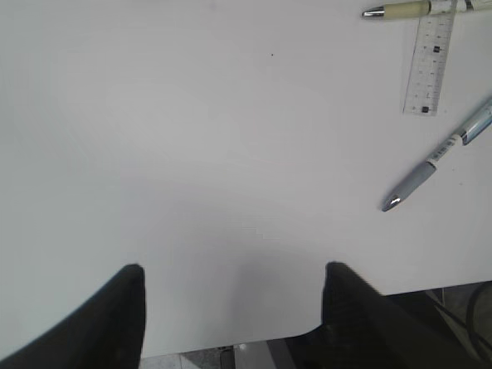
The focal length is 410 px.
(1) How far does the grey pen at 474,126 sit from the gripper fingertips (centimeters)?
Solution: approx. 32.1 centimeters
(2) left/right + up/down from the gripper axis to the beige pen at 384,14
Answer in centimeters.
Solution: right: 12.7 centimeters; up: 8.3 centimeters
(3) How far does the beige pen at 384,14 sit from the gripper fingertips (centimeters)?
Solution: approx. 31.0 centimeters
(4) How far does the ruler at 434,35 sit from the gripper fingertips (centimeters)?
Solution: approx. 33.1 centimeters
